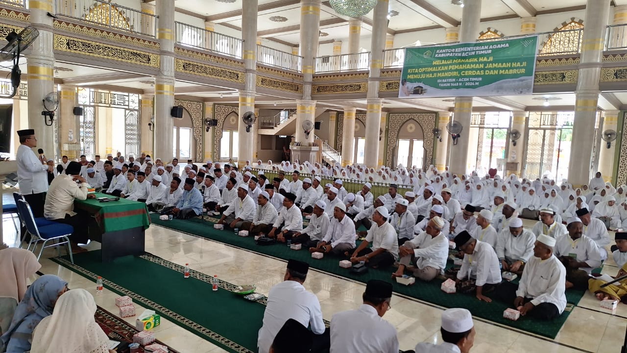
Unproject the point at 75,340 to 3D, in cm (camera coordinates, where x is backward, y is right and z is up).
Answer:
(-213, -123, -85)

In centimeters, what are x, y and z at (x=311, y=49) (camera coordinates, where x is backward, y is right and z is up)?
(-1395, -7, 429)

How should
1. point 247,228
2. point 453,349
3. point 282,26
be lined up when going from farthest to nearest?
point 282,26, point 247,228, point 453,349

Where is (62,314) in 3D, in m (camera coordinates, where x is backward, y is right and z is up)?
(-2.11, -1.29, -0.70)

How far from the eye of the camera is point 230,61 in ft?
39.7

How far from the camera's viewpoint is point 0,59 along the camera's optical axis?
5.91 meters

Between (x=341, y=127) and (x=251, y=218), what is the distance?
14555mm

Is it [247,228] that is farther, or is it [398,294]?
[247,228]

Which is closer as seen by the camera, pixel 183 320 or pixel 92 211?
pixel 183 320

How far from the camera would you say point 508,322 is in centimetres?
375

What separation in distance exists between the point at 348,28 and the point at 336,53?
2.14 metres

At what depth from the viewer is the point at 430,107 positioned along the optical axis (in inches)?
613

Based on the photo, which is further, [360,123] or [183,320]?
[360,123]

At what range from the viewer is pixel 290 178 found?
1040cm

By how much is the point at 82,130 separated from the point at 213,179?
1020cm

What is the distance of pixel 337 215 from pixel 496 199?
112 inches

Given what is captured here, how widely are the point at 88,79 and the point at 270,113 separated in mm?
10472

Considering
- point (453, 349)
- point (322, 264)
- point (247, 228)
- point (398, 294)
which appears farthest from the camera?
point (247, 228)

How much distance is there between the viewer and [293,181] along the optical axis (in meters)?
9.53

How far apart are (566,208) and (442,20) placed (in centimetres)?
929

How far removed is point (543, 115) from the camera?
16188mm

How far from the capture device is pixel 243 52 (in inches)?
488

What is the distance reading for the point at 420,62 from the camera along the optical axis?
11273mm
